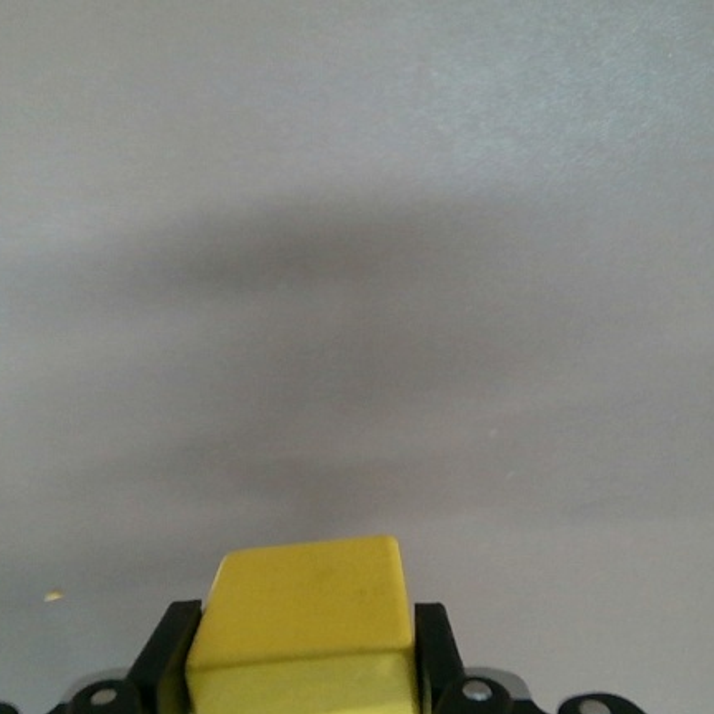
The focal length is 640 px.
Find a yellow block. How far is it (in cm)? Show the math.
Pixel: (303, 652)
Edge pixels: (187, 681), (413, 662)
Apparent size = √((413 - 187)² + (681 - 662)²) = 227 px
Actual size ≈ 4.9 cm
Depth = focal length × actual size / apparent size = 640 × 4.9 / 227 = 13.8 cm
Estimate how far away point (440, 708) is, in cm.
11.0
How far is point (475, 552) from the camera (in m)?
0.282
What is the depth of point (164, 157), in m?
0.239
